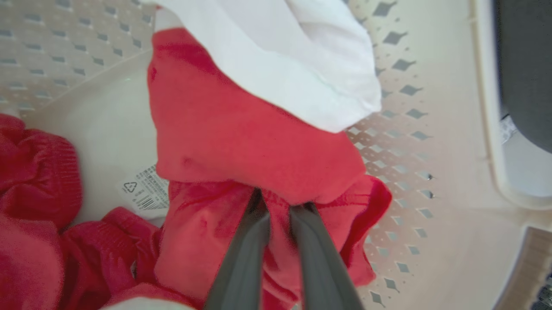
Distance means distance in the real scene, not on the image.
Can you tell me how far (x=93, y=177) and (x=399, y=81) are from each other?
21.8 centimetres

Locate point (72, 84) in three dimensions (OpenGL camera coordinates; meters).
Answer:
(-0.136, 0.053, -0.134)

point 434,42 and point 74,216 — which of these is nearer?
point 434,42

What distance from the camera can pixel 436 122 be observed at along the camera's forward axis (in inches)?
3.67

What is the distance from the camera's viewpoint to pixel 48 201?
0.423ft

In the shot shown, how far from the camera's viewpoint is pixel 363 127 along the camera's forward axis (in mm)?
129

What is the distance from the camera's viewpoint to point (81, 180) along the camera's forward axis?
15.8 cm

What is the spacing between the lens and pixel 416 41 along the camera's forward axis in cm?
7.9

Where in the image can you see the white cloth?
(280, 56)

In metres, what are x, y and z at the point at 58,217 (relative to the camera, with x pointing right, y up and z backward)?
(-0.147, -0.037, -0.136)

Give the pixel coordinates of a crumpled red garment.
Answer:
(242, 137)

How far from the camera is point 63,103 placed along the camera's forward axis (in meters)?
0.14

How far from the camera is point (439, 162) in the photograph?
0.336 ft

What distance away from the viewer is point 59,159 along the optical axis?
141 millimetres

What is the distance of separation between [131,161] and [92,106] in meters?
0.05

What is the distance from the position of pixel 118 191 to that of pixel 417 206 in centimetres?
22.0

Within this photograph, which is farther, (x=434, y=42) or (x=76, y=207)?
(x=76, y=207)

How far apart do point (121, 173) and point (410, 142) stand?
0.685ft

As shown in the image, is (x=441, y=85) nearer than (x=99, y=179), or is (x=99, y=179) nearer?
(x=441, y=85)
